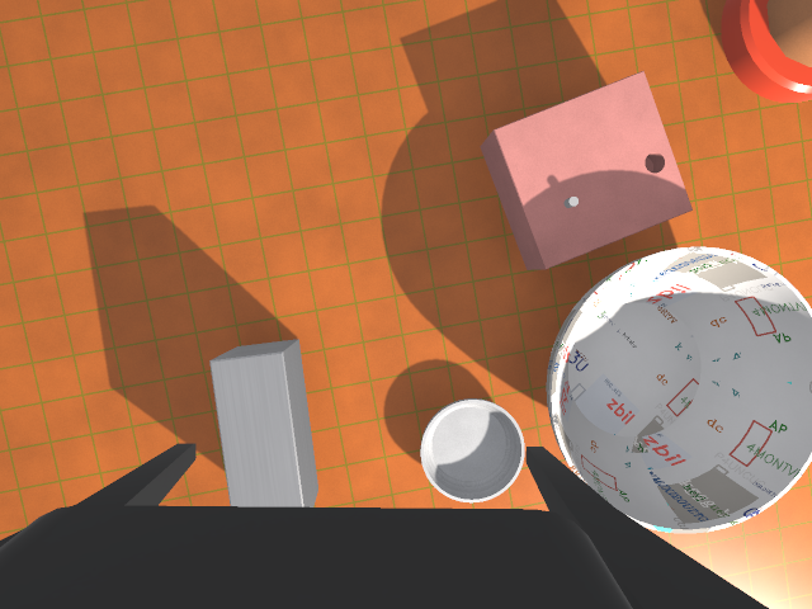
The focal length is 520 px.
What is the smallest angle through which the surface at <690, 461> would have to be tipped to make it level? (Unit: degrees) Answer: 59
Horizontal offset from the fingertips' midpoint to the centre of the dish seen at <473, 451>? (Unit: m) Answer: 0.084
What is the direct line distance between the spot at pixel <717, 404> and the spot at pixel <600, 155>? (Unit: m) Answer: 0.169
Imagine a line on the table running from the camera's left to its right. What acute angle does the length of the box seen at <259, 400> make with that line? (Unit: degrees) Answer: 83
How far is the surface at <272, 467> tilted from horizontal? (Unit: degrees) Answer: 0
